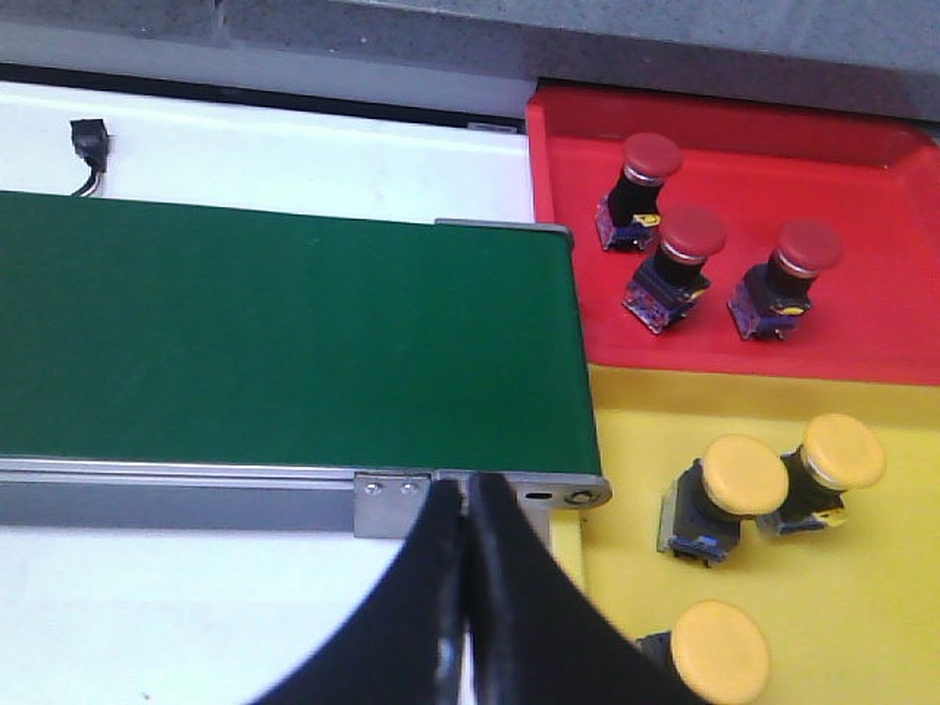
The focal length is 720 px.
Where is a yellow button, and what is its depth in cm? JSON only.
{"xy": [720, 646], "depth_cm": 27.1}
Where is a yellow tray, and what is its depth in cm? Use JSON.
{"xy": [843, 601], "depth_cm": 36.7}
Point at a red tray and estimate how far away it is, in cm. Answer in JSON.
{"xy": [765, 165], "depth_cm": 56.9}
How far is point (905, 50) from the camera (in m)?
0.514
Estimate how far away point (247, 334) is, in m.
0.339
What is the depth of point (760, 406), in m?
0.421
